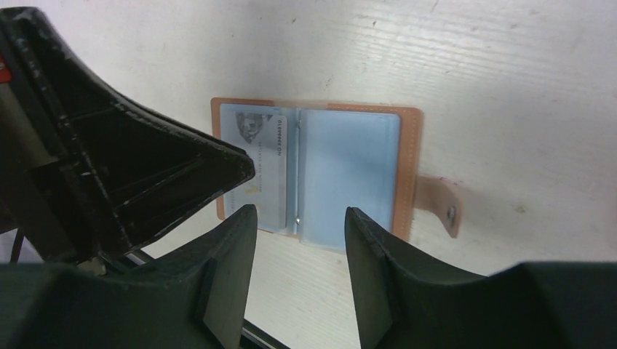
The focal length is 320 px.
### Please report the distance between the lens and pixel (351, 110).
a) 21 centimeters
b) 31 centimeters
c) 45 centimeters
a

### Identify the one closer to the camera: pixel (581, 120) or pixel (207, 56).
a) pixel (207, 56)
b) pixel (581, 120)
b

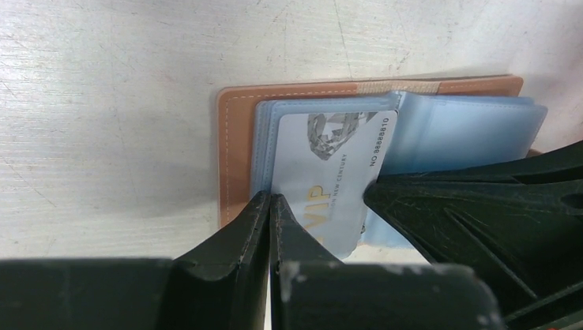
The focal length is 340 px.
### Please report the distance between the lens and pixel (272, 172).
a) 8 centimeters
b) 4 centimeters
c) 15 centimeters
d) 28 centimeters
c

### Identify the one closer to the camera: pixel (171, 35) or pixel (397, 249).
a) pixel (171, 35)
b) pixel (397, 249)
a

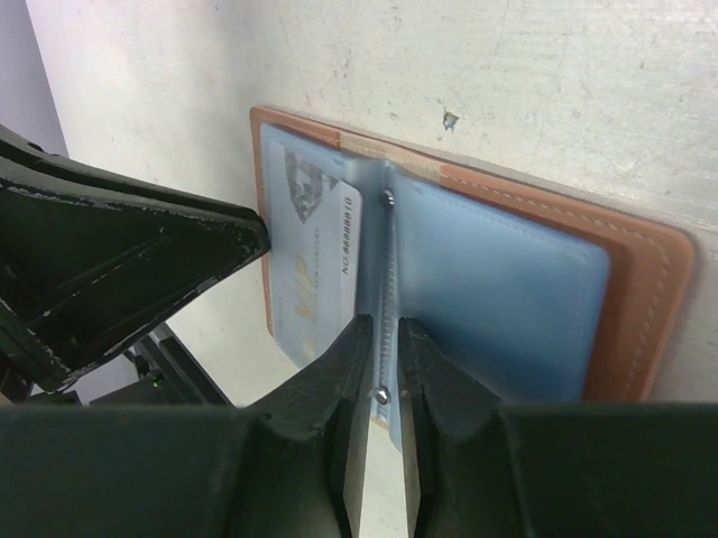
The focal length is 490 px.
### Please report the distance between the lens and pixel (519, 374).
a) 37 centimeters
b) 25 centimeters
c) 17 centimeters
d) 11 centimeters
d

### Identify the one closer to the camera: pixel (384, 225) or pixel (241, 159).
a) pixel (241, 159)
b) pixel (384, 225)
b

